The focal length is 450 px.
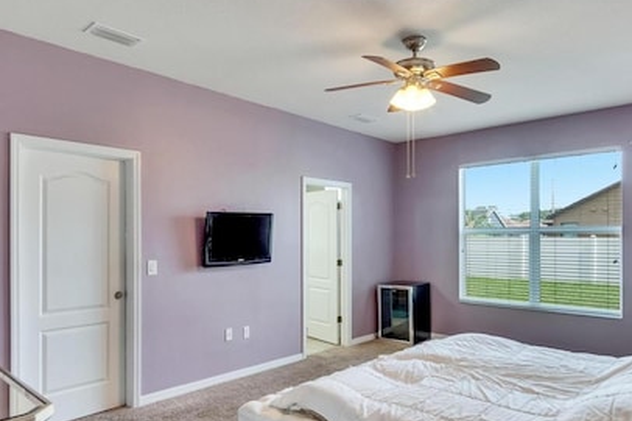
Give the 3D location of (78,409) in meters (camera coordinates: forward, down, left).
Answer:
(3.52, 1.57, 1.86)

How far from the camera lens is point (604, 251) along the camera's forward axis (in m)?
4.69

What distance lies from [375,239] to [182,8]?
13.5ft

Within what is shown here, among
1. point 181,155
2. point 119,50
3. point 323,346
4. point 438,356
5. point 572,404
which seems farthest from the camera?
point 323,346

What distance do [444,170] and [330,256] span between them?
1.91 m

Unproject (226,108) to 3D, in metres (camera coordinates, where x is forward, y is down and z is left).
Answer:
(4.49, -0.99, 0.86)

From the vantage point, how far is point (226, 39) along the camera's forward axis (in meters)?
3.22

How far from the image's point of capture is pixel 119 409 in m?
3.68

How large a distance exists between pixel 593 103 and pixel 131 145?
4459 mm

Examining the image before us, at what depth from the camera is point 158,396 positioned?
3.82 metres

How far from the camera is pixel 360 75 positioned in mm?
3857

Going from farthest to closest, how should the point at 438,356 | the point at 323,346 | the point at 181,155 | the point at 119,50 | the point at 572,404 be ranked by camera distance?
the point at 323,346 > the point at 181,155 > the point at 119,50 > the point at 438,356 > the point at 572,404

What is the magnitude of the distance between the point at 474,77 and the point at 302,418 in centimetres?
306

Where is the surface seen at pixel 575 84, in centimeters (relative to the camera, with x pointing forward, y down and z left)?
(396, -111, -233)

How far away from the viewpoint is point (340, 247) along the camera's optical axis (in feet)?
19.3

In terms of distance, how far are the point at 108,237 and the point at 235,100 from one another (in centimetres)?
179

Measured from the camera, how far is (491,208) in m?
5.60

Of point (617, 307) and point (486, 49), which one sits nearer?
point (486, 49)

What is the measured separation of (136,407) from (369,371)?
217cm

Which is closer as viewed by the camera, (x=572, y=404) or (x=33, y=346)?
(x=572, y=404)

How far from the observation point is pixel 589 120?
4.78m

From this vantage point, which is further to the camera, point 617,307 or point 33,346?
point 617,307

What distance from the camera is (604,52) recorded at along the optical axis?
327 centimetres
